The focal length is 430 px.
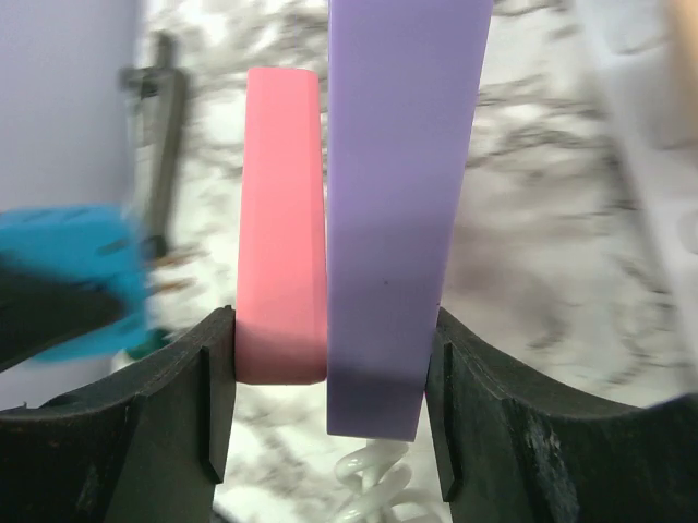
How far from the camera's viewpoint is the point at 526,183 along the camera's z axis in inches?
8.71

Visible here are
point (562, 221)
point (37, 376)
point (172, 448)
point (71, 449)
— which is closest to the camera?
point (71, 449)

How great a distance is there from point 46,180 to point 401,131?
55.9 centimetres

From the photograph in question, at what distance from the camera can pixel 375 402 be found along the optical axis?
134 mm

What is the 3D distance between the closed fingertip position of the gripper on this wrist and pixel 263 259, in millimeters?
32

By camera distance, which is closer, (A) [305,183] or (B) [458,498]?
(B) [458,498]

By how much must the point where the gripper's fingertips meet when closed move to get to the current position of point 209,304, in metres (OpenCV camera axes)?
(-0.126, 0.018, 0.250)

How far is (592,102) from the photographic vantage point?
203 millimetres

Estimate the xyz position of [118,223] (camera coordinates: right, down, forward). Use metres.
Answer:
(-0.091, -0.015, 0.165)

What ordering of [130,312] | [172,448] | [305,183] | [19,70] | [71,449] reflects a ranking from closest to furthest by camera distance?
1. [71,449]
2. [172,448]
3. [305,183]
4. [130,312]
5. [19,70]

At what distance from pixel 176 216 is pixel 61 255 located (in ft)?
0.981

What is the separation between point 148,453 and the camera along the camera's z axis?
0.078 metres

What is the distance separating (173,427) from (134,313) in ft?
0.351

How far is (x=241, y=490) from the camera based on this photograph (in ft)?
1.181

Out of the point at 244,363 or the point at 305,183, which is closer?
the point at 244,363

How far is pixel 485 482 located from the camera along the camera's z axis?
0.266 ft

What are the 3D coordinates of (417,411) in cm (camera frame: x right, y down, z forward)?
(2.1, 4.7, 13.5)

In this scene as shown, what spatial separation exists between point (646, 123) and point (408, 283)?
127 mm

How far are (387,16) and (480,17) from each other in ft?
0.055

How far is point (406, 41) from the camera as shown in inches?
3.17

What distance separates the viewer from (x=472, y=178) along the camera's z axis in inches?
9.44

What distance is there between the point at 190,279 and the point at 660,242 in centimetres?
38.2

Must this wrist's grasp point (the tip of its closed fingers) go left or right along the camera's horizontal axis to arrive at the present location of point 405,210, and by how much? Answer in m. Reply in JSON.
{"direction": "right", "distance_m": 0.018}

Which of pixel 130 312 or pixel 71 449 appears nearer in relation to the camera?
pixel 71 449

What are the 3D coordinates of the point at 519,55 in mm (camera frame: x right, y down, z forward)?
(89, -111, 225)

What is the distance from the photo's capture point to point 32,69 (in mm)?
485

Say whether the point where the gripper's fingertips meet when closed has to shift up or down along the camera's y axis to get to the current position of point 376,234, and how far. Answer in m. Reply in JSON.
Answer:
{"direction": "up", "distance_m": 0.027}
